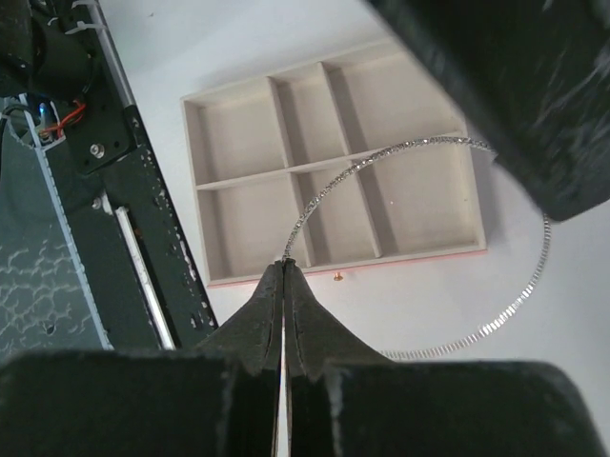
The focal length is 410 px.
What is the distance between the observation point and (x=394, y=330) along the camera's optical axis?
334mm

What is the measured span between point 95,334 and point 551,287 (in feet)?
1.349

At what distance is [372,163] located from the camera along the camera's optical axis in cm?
32.9

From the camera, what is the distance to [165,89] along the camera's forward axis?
38.5cm

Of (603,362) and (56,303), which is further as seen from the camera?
(56,303)

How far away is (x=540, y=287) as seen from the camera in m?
0.305

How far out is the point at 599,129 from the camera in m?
0.074

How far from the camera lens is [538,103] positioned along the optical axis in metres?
0.071

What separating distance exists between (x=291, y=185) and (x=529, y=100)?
10.31 inches

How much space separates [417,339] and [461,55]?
296mm

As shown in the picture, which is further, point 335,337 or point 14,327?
point 14,327

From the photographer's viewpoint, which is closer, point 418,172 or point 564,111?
point 564,111

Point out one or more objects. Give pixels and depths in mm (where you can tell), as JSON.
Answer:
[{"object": "thin silver chain necklace", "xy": [400, 146]}, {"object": "beige tray", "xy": [195, 143], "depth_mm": 357}, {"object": "tiny gold stud", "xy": [338, 277], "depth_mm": 337}]

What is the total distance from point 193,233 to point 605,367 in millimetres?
340

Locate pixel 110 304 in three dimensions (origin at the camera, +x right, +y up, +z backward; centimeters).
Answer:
(-19.6, -7.6, -40.3)

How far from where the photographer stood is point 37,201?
42.5 cm

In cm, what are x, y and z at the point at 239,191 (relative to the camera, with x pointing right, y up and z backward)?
(-5.8, 3.2, -36.2)

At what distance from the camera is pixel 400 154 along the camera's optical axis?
1.064ft
